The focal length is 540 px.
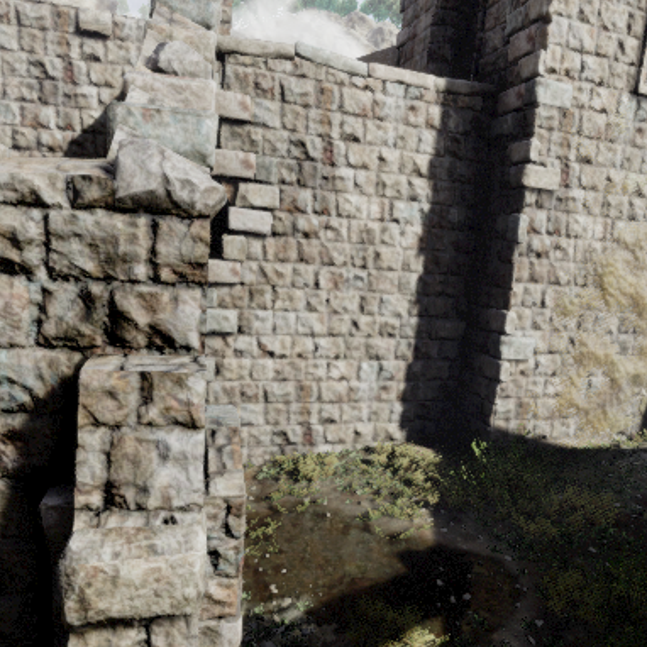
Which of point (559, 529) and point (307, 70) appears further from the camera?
point (307, 70)

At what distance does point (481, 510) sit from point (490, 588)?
1628 millimetres

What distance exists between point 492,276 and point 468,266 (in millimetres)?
715

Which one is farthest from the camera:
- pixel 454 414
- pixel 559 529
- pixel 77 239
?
pixel 454 414

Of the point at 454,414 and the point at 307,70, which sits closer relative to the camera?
the point at 307,70

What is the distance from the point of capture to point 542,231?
9254 mm

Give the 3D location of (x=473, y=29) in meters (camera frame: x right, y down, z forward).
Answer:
(3.86, -7.42, 14.28)

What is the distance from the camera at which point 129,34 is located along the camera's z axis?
40.0 ft

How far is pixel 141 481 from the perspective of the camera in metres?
3.42

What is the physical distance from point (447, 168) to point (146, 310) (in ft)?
24.6

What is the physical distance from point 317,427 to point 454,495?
2.84 m

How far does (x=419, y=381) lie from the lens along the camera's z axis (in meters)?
10.4

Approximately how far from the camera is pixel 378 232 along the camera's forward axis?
32.1ft

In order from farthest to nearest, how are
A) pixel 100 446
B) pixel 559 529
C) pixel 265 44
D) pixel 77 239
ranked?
1. pixel 265 44
2. pixel 559 529
3. pixel 77 239
4. pixel 100 446

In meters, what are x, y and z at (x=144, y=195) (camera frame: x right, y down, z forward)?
(-1.18, -0.84, 3.77)

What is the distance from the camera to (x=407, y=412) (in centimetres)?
1046

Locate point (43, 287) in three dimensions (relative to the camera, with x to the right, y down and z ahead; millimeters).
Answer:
(-1879, -227, 3788)

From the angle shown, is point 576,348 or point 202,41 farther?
point 576,348

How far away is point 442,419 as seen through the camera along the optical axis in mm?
10717

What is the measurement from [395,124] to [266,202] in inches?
105

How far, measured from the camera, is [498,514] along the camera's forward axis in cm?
808

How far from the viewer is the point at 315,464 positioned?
9715 millimetres

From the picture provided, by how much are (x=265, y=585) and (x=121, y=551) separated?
427cm
